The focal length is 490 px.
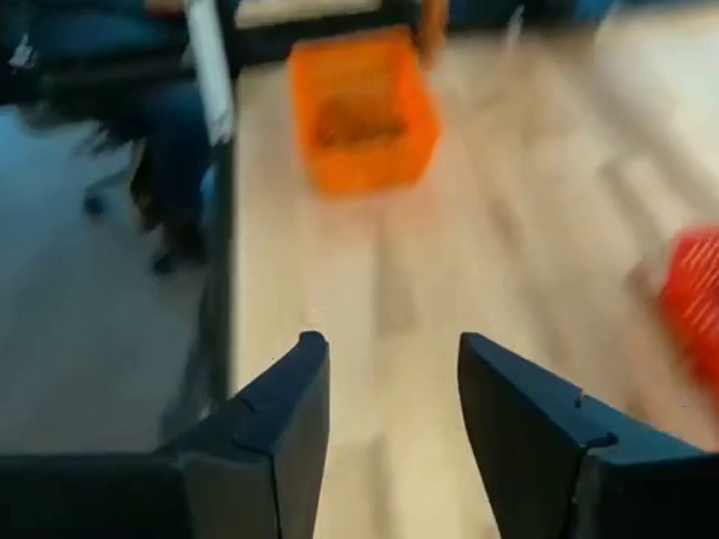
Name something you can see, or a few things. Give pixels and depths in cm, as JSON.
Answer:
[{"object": "orange basket", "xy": [361, 111], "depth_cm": 47.7}]

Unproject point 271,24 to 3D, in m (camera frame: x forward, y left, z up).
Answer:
(0.548, 0.100, 0.278)

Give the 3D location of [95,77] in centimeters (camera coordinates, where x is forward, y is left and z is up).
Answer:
(53.1, 29.3, 21.4)

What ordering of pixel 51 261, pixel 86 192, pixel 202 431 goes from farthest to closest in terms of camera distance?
pixel 86 192
pixel 51 261
pixel 202 431

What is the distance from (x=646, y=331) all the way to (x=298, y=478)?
0.33 m

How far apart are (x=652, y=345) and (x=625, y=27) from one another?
398mm

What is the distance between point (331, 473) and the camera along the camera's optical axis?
0.29 metres

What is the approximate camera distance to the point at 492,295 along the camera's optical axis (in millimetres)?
355

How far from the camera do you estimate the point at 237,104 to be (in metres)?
0.51

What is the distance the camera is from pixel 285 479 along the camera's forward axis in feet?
0.20

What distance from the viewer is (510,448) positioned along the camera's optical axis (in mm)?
78

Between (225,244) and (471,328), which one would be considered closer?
(471,328)

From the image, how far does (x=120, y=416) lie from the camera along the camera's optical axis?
1.14 metres

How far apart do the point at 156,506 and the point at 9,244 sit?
1.83 meters

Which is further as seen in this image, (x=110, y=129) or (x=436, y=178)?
(x=110, y=129)

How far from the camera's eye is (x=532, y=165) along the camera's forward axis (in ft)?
1.41

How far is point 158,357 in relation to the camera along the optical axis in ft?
4.04

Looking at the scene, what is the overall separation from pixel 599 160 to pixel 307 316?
11.39 inches
